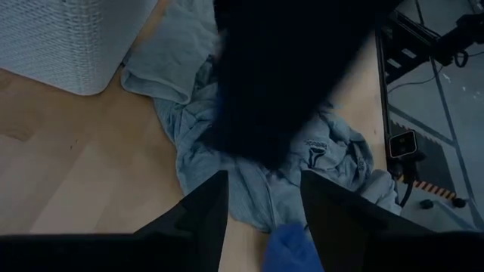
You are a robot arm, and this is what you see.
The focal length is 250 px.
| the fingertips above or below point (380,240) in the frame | above |
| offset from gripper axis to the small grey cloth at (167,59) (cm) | left by 10.5 / up by 4.5 |
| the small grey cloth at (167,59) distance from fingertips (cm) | 24.6 |
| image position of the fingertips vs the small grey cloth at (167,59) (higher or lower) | lower |
